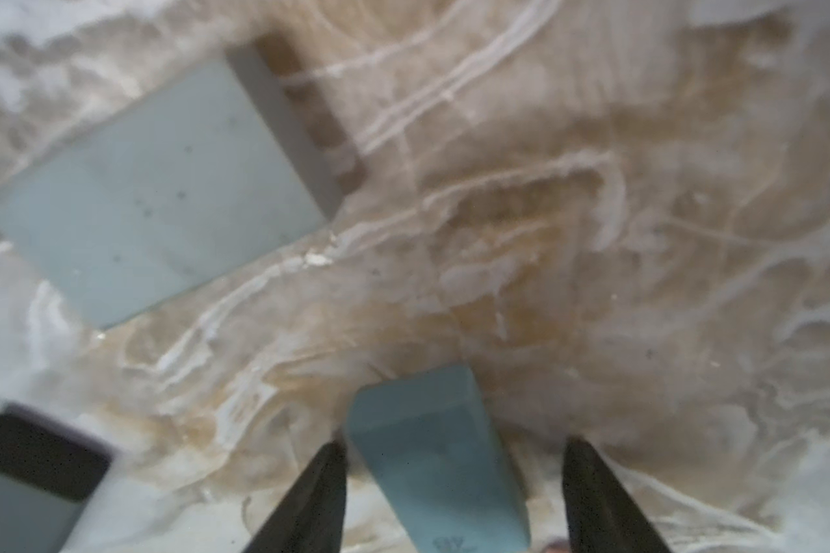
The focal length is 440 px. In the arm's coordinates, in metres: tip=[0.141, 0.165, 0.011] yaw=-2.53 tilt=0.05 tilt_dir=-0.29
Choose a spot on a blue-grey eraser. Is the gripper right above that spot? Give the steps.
Blue-grey eraser: at (420, 432)
Where the gripper would land: (459, 468)
Error right in the image ≈ -0.007 m
Error up in the image ≈ 0.020 m
Image right, in the arm's axes = (cos(yaw), sin(yaw)) = (cos(-2.53), sin(-2.53)) = (-0.819, -0.574)
Image up, in the arm's axes = (-sin(yaw), cos(yaw)) = (0.574, -0.819)
Move = error right * image right + error up * image up = -0.007 * (-0.819, -0.574) + 0.020 * (0.574, -0.819) = (0.017, -0.012) m
Goal = tip + move = (0.141, 0.165) + (0.017, -0.012) = (0.158, 0.153) m
Distance to move = sqrt(0.017^2 + (-0.012)^2) = 0.021 m
Lined up (within 0.02 m)? 0.021 >= 0.02, so no
